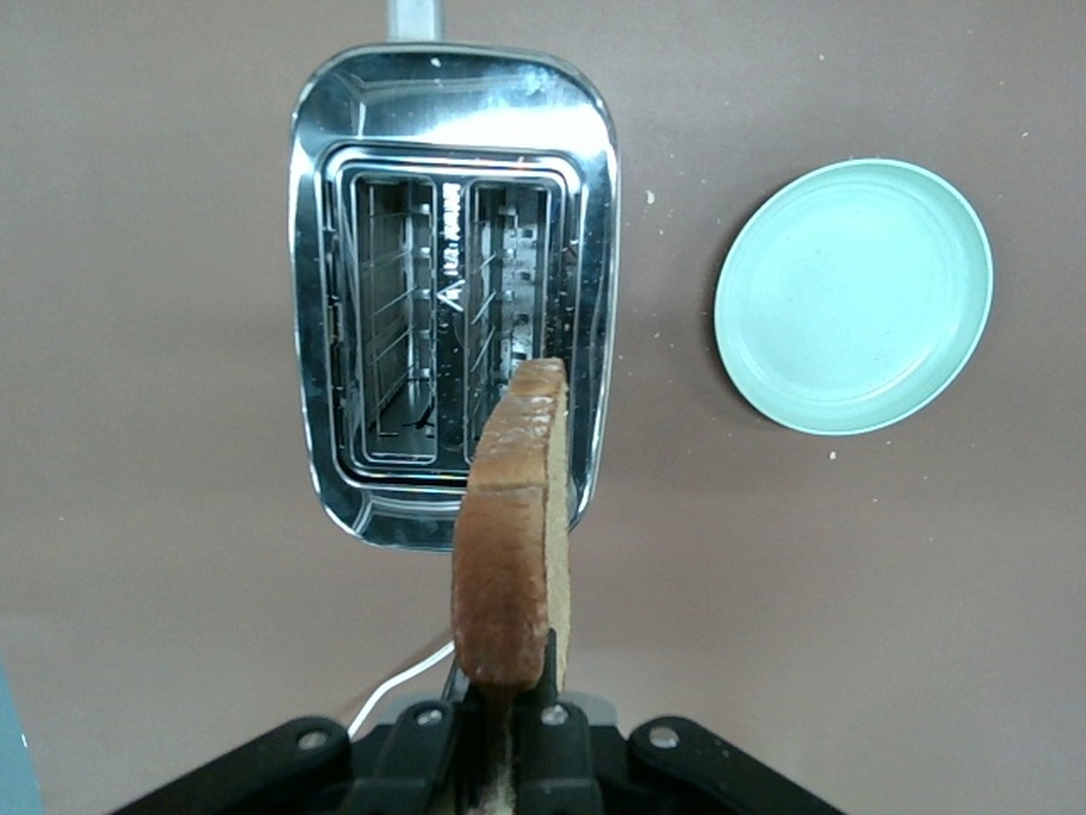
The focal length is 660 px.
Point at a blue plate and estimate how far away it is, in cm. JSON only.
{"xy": [854, 296], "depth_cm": 48.4}
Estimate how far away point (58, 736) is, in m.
0.622
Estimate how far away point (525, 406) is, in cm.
15.6
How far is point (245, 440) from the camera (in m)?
0.526
